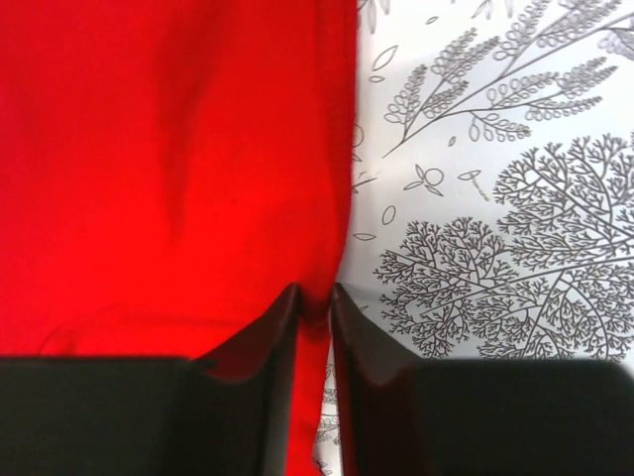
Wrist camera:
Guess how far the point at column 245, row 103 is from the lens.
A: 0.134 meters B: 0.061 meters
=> A: 0.134 meters
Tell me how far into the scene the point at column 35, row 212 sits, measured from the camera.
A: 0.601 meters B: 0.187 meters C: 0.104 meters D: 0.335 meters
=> B: 0.187 meters
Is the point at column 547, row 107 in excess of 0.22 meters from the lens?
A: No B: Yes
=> A: No
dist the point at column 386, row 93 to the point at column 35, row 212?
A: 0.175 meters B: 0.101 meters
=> A: 0.175 meters
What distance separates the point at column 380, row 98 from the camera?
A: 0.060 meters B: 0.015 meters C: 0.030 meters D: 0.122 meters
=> D: 0.122 meters
